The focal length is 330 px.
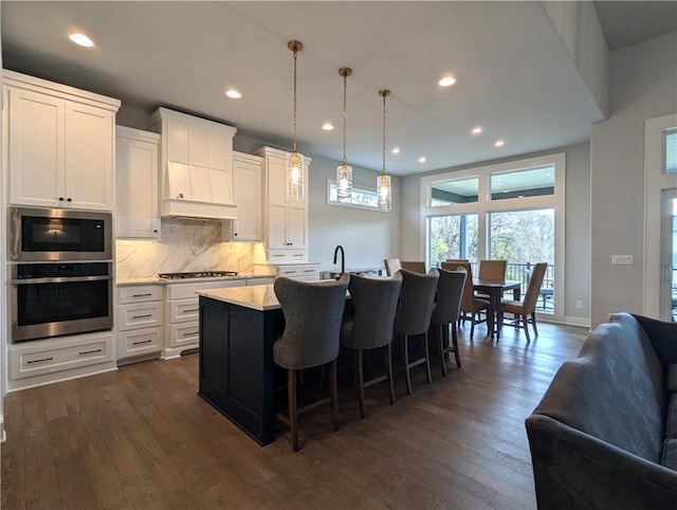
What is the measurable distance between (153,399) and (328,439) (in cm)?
156

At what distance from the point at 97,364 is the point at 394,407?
9.67 feet

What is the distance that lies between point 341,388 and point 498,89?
344 cm

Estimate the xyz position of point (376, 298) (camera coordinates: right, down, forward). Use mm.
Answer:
(275, 321, 2424)

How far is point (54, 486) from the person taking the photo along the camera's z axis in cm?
174

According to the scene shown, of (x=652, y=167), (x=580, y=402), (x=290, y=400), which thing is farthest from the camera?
(x=652, y=167)

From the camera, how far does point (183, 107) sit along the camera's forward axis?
3990 millimetres

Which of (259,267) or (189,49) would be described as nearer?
(189,49)

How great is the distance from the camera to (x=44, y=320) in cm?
303

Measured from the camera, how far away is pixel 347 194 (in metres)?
3.21

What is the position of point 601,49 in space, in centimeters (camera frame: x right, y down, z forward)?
(302, -236, 381)

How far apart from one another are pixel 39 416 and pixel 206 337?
1.27 metres

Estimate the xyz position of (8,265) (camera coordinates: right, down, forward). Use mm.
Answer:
(-2826, 86, 2842)

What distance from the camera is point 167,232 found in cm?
433

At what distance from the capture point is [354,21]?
2467mm

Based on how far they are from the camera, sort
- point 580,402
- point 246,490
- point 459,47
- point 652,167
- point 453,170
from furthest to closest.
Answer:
point 453,170 > point 652,167 > point 459,47 > point 246,490 > point 580,402

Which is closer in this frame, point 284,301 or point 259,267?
point 284,301

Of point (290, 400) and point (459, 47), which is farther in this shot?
point (459, 47)

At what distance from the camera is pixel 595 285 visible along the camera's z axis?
4.32 meters

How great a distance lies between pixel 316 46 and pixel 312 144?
2.73 metres

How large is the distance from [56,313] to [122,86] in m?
2.38

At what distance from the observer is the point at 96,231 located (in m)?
3.29

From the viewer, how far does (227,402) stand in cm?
247
